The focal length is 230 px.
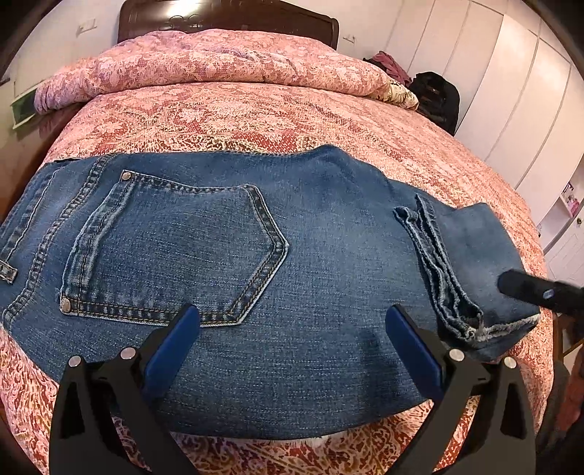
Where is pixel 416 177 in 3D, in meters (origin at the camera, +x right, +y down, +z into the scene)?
(0.197, -0.108, 0.303)

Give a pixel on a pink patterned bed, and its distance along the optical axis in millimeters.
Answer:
[237,121], 292 millimeters

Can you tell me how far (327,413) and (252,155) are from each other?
21.9 cm

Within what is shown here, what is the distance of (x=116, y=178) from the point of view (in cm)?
13.7

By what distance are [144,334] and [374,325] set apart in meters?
0.13

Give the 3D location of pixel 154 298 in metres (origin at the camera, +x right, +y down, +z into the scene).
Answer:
(-0.069, 0.027, 0.097)

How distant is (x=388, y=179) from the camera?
0.24 meters

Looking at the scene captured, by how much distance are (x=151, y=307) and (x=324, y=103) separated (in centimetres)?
58.7

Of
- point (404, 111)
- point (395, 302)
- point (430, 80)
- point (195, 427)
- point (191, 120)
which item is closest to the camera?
point (195, 427)

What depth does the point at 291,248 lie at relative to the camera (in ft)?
0.48

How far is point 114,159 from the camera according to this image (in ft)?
0.47

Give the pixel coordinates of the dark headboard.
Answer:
[226,18]

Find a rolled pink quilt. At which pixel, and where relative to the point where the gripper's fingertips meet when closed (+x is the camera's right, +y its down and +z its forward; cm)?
(218, 65), offset (-20.6, -54.2, 32.8)

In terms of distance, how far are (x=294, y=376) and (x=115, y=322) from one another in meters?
0.09

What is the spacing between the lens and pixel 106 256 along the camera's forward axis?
9.6cm

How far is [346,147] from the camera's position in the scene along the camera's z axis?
0.30 m

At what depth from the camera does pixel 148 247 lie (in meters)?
0.11

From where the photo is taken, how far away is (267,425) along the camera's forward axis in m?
0.07

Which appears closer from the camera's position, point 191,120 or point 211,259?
point 211,259
